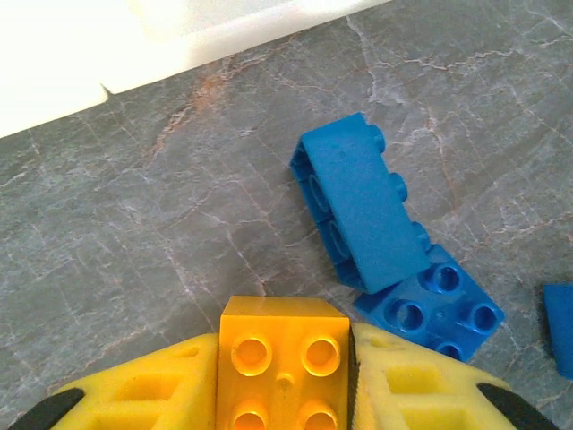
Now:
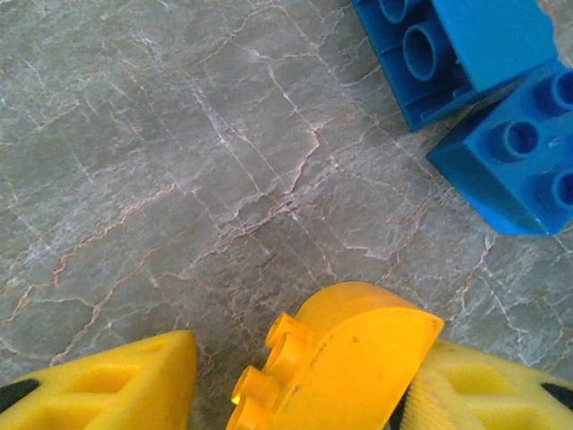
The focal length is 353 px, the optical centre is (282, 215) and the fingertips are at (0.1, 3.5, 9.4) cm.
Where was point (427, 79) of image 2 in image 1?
[346, 257]
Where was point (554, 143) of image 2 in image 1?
[440, 315]
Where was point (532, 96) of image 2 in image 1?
[419, 281]
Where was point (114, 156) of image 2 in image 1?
[97, 302]
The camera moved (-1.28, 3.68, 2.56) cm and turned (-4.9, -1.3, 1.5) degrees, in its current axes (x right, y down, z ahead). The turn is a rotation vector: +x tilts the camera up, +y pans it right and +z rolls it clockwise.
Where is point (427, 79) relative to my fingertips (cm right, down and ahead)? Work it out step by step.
Same point in image 1: (346, 257)
Lens distortion: small
Without the rotation = (346, 257) rotated by (4.9, 1.3, -1.5) degrees = (355, 225)
Parallax in y = 225 - 79 = 146 px
Pixels from centre = 225 - 215 = 10 px
Depth = (focal length · move down - pixels from centre · move ahead) / parallax = (353 · 3.68 - 10 · 2.56) / 146 = (1299.04 - 25.6) / 146 = 1273.44 / 146 = 8.7 cm
Right of the camera = (x - centre x) · depth / focal length = (427 - 282) · 8.7 / 353 = 3.6 cm
Down from the camera = (y - centre y) · depth / focal length = (79 - 215) · 8.7 / 353 = -3.4 cm
Offset = (right, down, depth) - fingertips = (3.6, -3.4, 8.7) - (0.1, 3.5, 9.4) = (3.5, -6.9, -0.7) cm
Is that point where the fingertips would close? no
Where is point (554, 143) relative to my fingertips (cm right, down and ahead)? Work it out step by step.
Same point in image 1: (440, 315)
Lens distortion: small
Without the rotation = (440, 315) rotated by (4.9, 1.3, -1.5) degrees = (449, 280)
Parallax in y = 280 - 143 = 137 px
Pixels from centre = 280 - 215 = 65 px
Depth = (focal length · move down - pixels from centre · move ahead) / parallax = (353 · 3.68 - 65 · 2.56) / 137 = (1299.04 - 166.4) / 137 = 1132.64 / 137 = 8.3 cm
Right of the camera = (x - centre x) · depth / focal length = (554 - 282) · 8.3 / 353 = 6.4 cm
Down from the camera = (y - centre y) · depth / focal length = (143 - 215) · 8.3 / 353 = -1.7 cm
Offset = (right, down, depth) - fingertips = (6.4, -1.7, 8.3) - (0.1, 3.5, 9.4) = (6.3, -5.2, -1.1) cm
Is that point where the fingertips would close? no
